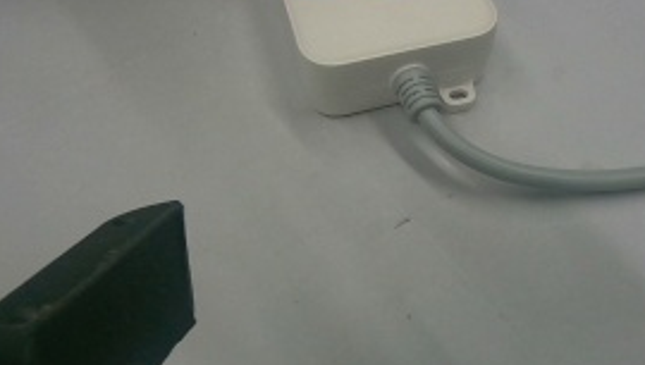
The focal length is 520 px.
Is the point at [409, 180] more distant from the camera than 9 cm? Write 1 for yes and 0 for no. 1
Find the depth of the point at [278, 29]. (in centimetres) About 21.7 cm.
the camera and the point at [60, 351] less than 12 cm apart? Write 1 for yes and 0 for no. 1
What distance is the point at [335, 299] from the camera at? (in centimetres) Maybe 15.5 cm.
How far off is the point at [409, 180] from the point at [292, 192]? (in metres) The distance is about 0.039 m.
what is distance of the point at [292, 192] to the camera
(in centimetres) It's about 17.6 cm away.
